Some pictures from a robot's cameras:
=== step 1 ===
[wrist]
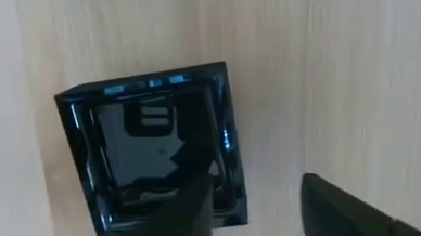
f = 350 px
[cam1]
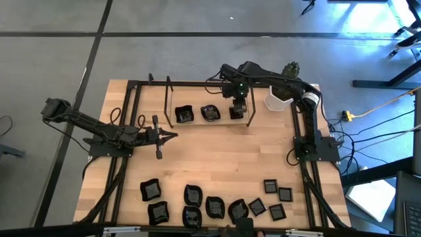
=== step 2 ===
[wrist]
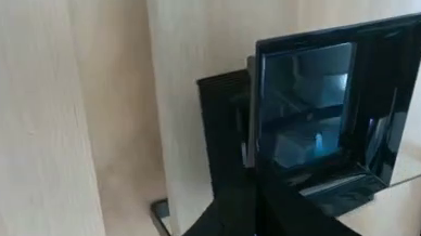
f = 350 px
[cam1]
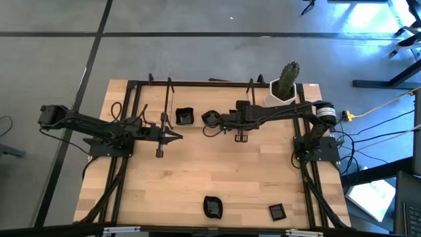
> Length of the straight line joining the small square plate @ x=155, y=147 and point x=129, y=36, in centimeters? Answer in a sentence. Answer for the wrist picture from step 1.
They're about 6.4 cm apart.
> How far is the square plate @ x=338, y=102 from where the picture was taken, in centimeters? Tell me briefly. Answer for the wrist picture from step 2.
Roughly 13.2 cm from the viewpoint.
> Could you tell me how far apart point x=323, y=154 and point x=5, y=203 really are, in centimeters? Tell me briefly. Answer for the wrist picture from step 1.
Somewhere around 16.5 cm.
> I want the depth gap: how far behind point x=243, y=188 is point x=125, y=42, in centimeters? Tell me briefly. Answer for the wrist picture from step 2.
Approximately 9.1 cm.
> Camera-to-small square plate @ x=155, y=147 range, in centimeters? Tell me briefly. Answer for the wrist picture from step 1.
About 12.4 cm.
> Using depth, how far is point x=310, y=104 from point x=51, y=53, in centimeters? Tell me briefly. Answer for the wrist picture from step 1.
~12.2 cm
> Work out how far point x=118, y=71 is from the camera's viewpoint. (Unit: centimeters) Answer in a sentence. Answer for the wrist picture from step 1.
Its depth is about 16.8 cm.
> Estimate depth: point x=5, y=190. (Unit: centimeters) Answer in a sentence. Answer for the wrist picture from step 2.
The camera is 17.2 cm from point x=5, y=190.
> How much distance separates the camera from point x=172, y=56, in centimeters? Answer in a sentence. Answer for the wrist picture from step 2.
It's roughly 19.1 cm from the lens.
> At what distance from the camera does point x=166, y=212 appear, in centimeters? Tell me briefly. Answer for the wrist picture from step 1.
Somewhere near 7.7 cm.
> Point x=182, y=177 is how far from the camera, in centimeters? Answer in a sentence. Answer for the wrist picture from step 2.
It's 21.2 cm away.
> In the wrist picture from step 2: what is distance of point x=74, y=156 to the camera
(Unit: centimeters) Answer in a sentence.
Its depth is about 18.2 cm.
